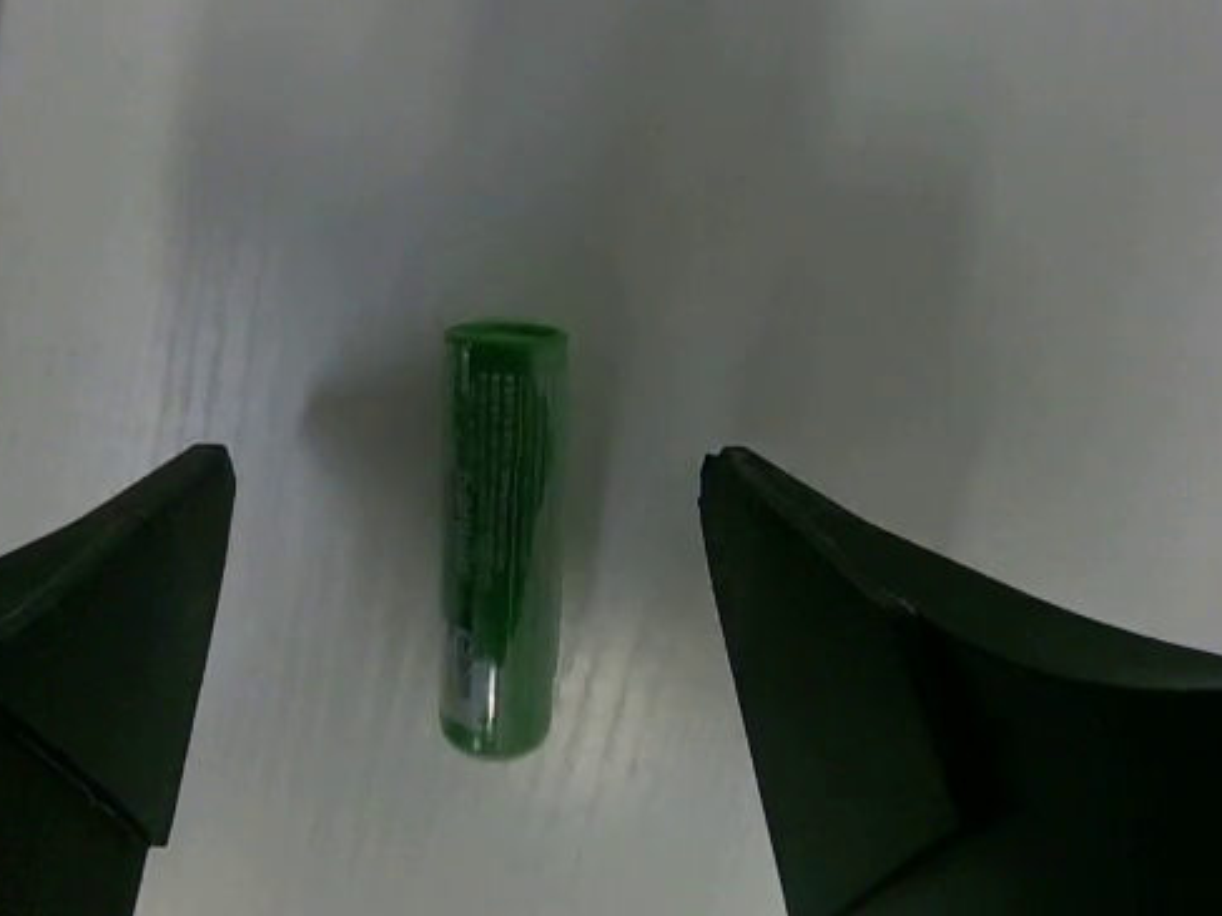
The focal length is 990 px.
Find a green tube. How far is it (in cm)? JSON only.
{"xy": [505, 367], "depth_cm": 14.5}
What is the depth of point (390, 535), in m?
0.16
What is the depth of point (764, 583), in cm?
11.9
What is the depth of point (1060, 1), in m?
0.14
